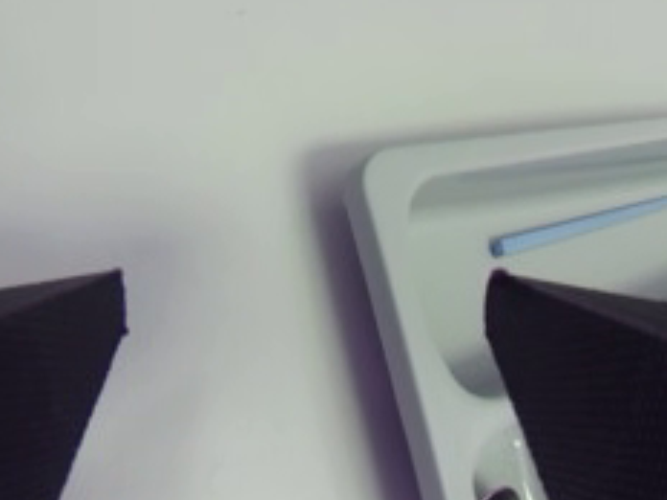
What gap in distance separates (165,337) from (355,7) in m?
0.15

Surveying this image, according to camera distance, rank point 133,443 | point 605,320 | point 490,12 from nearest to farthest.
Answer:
point 605,320
point 133,443
point 490,12

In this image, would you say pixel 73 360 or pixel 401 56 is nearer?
pixel 73 360

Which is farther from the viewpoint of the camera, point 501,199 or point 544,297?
point 501,199

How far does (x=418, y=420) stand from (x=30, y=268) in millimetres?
117

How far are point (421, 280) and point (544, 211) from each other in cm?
7.4

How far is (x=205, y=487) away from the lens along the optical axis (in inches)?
7.01

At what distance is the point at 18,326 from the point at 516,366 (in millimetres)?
71

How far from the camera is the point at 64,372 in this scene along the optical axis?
3.38 inches

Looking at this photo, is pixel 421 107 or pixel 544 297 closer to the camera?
pixel 544 297

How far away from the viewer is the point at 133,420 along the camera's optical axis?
17.4 cm

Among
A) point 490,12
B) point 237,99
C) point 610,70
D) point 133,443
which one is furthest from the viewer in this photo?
point 610,70

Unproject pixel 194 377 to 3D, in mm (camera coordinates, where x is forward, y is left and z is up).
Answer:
(186, 40, -38)

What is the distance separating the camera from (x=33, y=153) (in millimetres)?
179

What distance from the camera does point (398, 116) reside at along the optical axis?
0.25 meters

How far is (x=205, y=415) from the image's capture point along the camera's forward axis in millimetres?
184

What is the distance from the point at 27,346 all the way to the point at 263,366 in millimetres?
125

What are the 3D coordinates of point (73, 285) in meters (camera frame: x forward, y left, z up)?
(0.089, 0.037, -0.006)

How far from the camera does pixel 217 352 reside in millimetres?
191

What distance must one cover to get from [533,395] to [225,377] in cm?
11.6

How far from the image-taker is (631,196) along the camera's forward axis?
30.2cm

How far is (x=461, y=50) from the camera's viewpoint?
27.8cm

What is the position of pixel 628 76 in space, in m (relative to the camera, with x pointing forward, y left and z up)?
(0.341, -0.171, 0.094)
